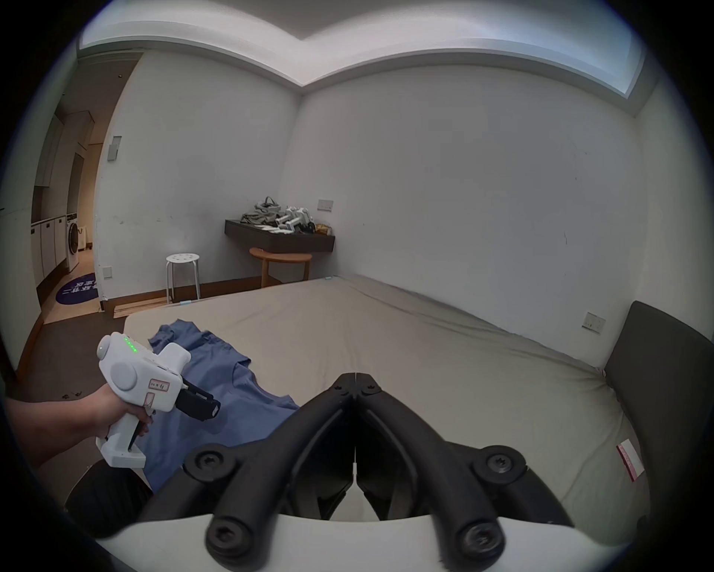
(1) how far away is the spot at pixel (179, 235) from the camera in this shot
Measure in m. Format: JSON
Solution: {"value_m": 1.41}
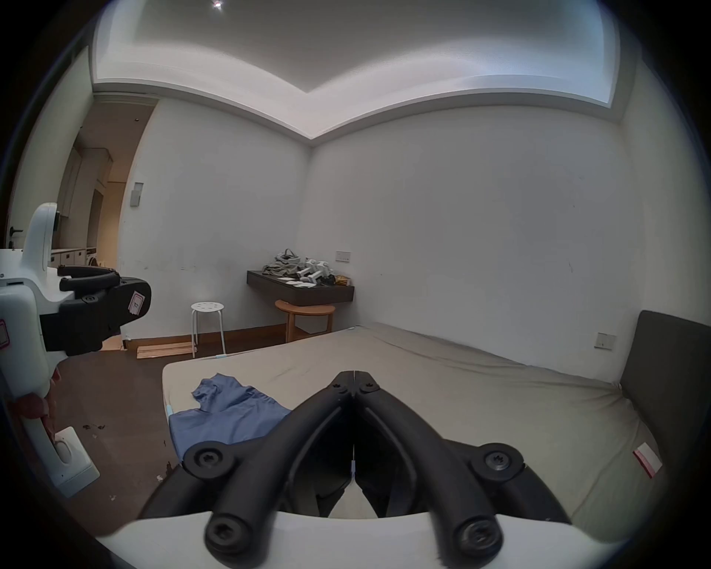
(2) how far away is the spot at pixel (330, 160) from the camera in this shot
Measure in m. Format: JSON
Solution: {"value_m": 2.06}
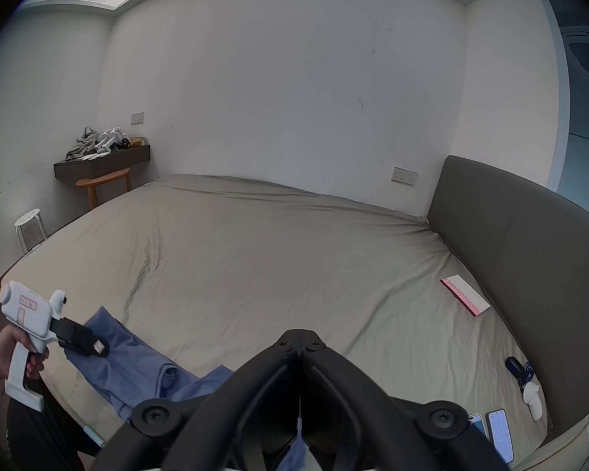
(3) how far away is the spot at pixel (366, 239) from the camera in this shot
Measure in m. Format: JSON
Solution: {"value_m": 0.89}
